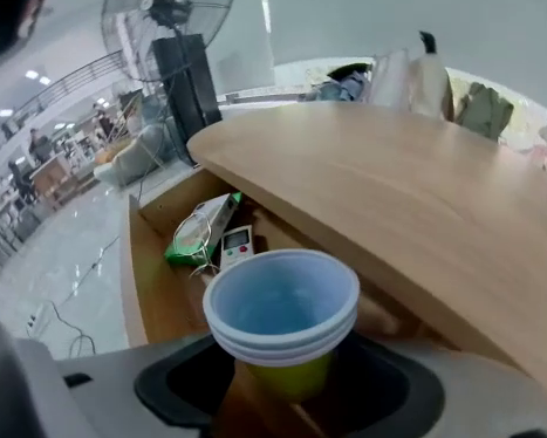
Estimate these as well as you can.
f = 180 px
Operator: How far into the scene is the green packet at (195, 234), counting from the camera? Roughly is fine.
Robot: I'd estimate 0.21 meters.
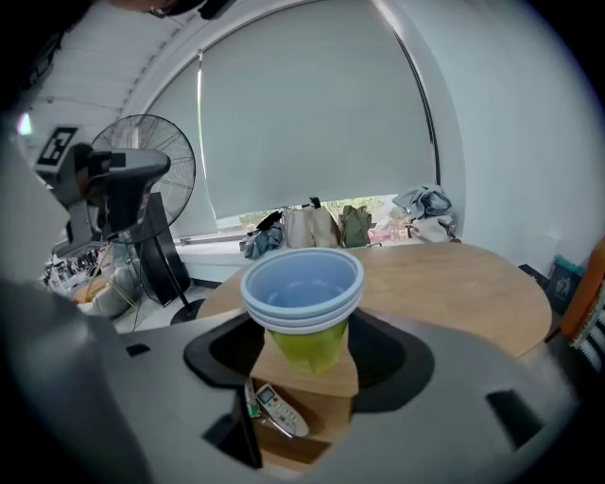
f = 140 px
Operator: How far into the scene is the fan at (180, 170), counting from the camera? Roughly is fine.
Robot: I'd estimate 0.67 meters.
